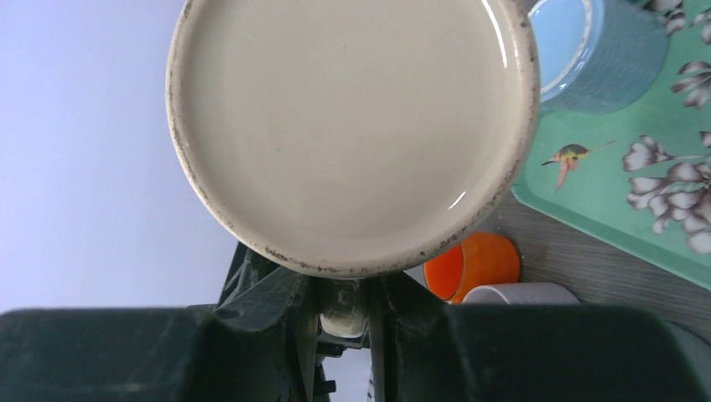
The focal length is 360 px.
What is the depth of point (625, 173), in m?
0.32
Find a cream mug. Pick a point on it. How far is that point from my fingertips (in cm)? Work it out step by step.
Where the fingertips would meet: pixel (343, 249), depth ≈ 14.9 cm
Cream mug: pixel (354, 104), depth ≈ 9.0 cm
Ahead = object depth − fingertip depth = 9.0 − 14.9 = -5.9 cm
Right of the fingertips ≈ 0.4 cm
Down from the fingertips ≈ -4.3 cm
Distance = √(ahead² + right² + down²) = √((-5.9)² + 0.4² + (-4.3)²) = 7.3 cm
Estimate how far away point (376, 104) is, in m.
0.09
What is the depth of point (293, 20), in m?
0.09
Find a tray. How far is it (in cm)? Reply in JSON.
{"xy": [630, 197], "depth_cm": 31.4}
